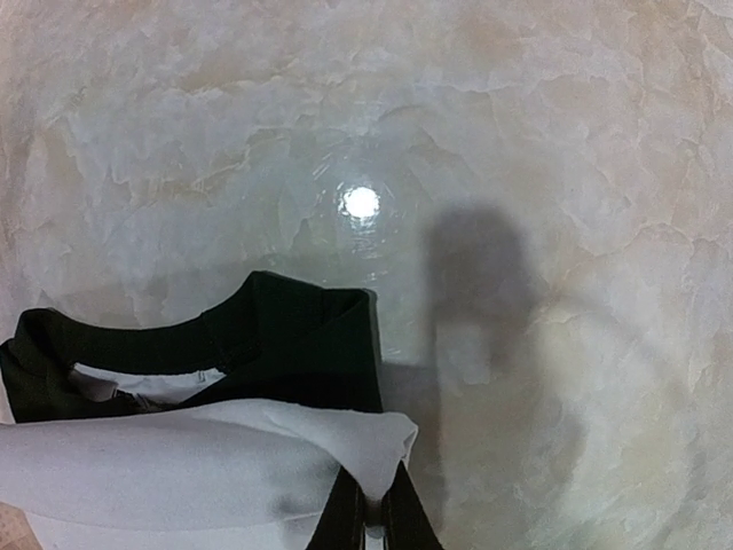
### I'd like the distance from the camera to the spot at pixel (471, 234). Answer in meters. Just the number.
0.147

### How far off is the spot at pixel (473, 175) from whoever took this picture (meters)? Just the number.
0.145

### Measure the straight-line distance from the spot at pixel (590, 479) to the spot at pixel (190, 287). Answer in meters. Just the number.
0.211

### Please estimate how far the spot at pixel (471, 234) lies from the spot at pixel (173, 390). Answer in meters. Just the number.
0.154

### How far back from the lens is the spot at pixel (173, 390) (meters)? Just the number.
0.168

### Estimate the distance between the camera and the spot at pixel (641, 505). Answer in meters. Just the number.
0.150

### Depth to the spot at pixel (392, 370), please. Answer in meters. Just the number.
0.156

